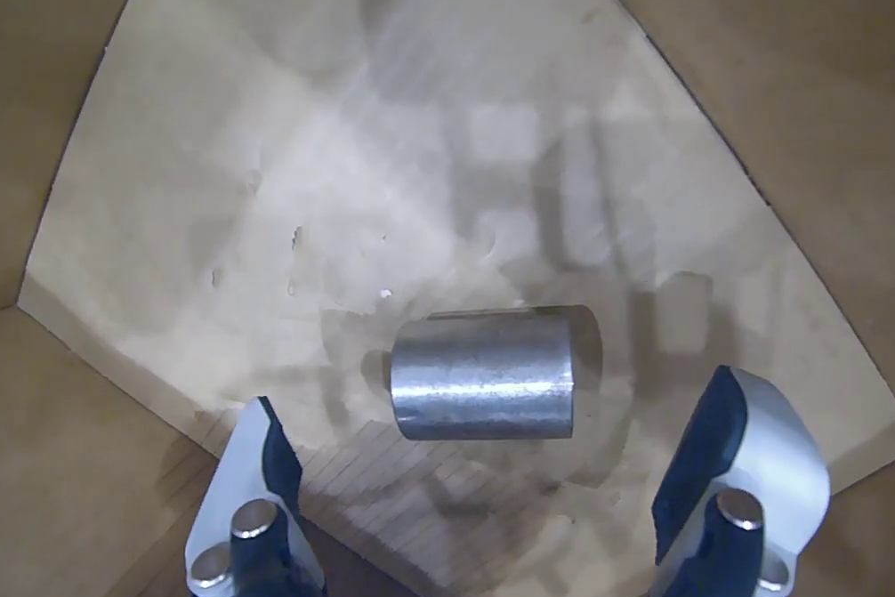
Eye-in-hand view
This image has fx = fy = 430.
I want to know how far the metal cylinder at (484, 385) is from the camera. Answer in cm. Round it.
Roughly 13 centimetres.

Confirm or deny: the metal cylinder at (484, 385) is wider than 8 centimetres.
no

